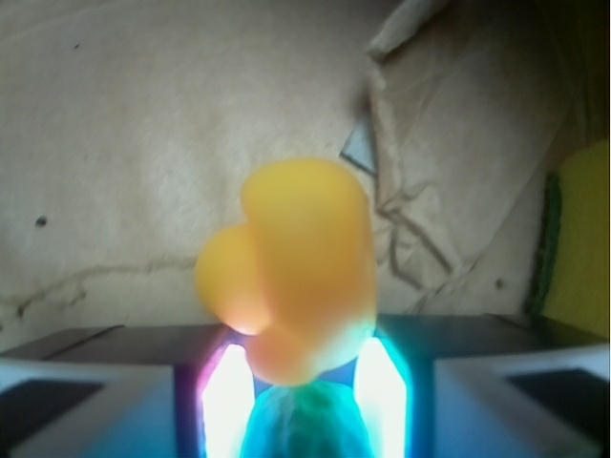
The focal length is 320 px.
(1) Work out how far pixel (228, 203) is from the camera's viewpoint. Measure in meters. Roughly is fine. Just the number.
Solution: 0.07
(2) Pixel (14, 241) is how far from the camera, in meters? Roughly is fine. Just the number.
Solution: 0.06
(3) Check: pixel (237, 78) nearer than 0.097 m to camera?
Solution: Yes
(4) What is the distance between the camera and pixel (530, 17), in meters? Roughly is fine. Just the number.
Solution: 0.07
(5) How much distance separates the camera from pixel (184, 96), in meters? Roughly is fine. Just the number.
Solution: 0.07
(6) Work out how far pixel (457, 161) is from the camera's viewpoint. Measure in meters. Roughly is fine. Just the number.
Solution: 0.07
